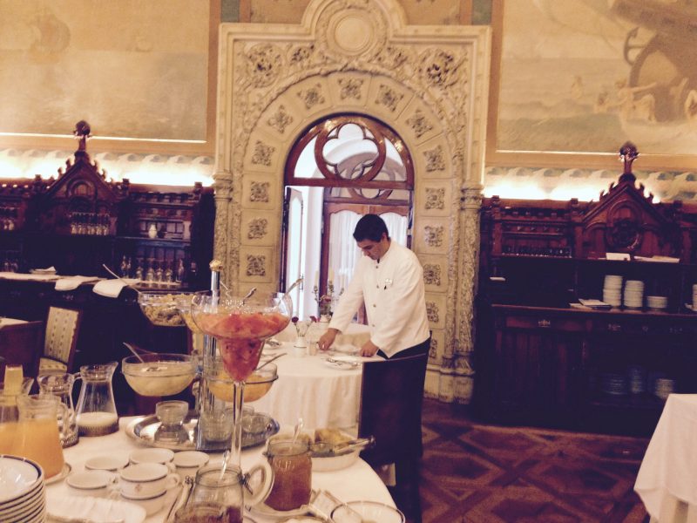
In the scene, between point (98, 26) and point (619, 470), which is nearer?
point (619, 470)

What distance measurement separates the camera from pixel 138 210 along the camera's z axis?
19.8 feet

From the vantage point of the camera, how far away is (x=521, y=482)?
366 centimetres

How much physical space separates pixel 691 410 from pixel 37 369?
4320 millimetres

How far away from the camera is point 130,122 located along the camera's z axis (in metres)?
6.34

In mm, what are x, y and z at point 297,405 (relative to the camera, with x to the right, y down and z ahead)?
(-270, 765, 2838)

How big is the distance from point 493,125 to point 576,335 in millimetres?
2409

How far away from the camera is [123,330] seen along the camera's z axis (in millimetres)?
5465

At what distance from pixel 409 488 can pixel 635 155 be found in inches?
164

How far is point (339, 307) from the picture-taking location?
3.73 meters

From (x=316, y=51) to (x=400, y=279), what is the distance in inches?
139

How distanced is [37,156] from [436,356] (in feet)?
17.4

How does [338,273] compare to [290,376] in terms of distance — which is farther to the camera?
[338,273]

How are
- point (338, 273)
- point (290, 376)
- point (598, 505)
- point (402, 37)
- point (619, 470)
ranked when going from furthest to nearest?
point (338, 273)
point (402, 37)
point (619, 470)
point (598, 505)
point (290, 376)

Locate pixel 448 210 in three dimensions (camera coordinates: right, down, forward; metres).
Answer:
(1.09, -0.56, 5.86)

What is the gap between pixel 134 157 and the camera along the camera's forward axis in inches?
250

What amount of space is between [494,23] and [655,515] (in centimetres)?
497

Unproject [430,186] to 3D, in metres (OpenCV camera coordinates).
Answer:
(0.91, -0.83, 5.94)

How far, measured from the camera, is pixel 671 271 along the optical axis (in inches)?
215

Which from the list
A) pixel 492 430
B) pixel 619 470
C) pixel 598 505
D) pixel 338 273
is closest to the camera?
pixel 598 505

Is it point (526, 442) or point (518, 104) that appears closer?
point (526, 442)

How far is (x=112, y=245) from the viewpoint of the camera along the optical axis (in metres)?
6.03

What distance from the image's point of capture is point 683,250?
5.19 m
